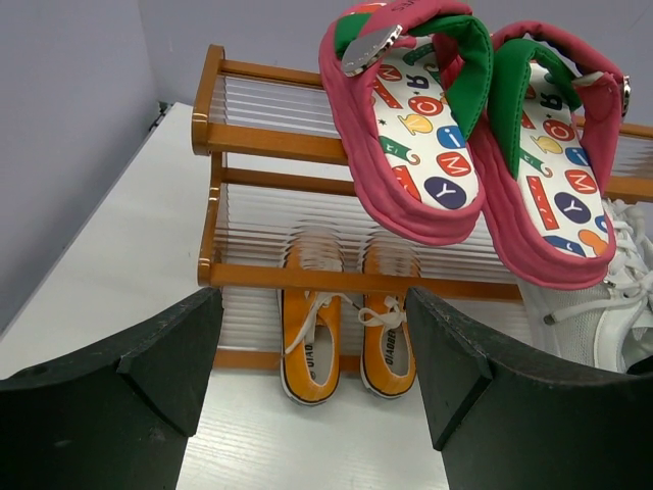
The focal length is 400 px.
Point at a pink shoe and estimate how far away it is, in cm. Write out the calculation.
Position in the image: (404, 133)
Opposite edges: (335, 123), (475, 123)
Size in pixels = 475 - 335 = 140 px
Actual size ≈ 10.2 cm
Distance = focal length × actual size / size in pixels = 400 × 10.2 / 140 = 29.1 cm
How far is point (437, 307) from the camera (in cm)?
11.8
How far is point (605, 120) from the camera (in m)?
0.280
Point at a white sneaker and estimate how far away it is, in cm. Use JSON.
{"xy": [599, 326], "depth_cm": 30.3}
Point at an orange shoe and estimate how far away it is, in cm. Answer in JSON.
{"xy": [386, 359], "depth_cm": 45.5}
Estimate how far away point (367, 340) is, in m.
0.472
